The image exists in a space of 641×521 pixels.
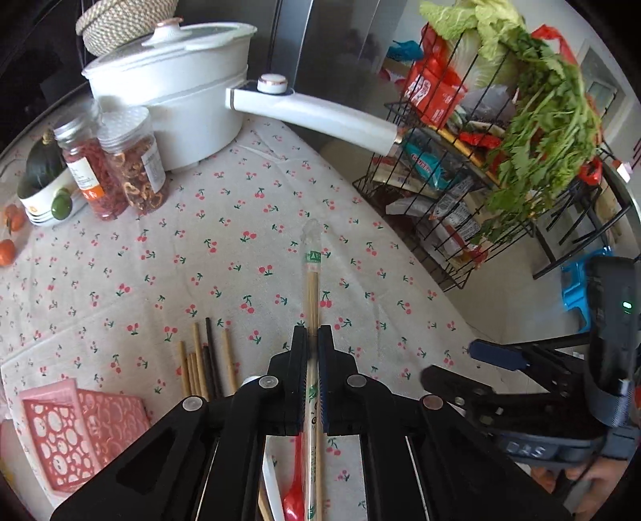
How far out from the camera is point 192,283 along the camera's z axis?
22.2cm

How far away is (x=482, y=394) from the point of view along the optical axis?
4.27 inches

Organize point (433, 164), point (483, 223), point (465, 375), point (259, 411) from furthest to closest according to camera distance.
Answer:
point (433, 164)
point (483, 223)
point (465, 375)
point (259, 411)

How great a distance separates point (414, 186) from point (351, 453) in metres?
0.408

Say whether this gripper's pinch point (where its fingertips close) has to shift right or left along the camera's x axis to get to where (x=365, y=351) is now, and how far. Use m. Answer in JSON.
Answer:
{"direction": "right", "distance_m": 0.050}

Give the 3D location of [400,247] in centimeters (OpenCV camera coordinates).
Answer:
(10.7, -2.9, 28.9)

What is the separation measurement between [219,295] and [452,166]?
0.362m

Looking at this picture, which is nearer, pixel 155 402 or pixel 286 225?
pixel 155 402

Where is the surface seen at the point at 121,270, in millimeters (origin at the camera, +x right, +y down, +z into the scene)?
(-207, 0, 207)

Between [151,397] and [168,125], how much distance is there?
27.7 centimetres

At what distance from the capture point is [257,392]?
7.0cm

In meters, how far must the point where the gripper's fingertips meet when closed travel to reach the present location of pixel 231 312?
0.116

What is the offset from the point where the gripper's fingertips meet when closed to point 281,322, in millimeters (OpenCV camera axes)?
(-30, 14, 93)

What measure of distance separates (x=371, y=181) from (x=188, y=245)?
344 mm

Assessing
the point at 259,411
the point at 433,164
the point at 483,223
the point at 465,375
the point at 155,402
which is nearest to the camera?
the point at 259,411

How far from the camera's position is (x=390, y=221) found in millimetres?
466

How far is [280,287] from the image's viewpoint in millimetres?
240

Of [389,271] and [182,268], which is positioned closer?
[182,268]

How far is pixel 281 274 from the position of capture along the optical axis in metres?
0.246

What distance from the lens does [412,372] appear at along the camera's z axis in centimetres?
21.9

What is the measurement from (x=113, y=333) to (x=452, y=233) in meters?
0.497

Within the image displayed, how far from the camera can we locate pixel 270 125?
361mm

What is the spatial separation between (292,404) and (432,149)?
0.384 m

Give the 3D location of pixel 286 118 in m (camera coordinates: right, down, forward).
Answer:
(-0.031, -0.176, 0.246)

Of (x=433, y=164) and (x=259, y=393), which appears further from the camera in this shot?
(x=433, y=164)

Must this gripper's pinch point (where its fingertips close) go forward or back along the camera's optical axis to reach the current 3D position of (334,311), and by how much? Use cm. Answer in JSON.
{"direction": "forward", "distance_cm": 10.7}

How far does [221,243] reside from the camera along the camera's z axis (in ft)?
0.814
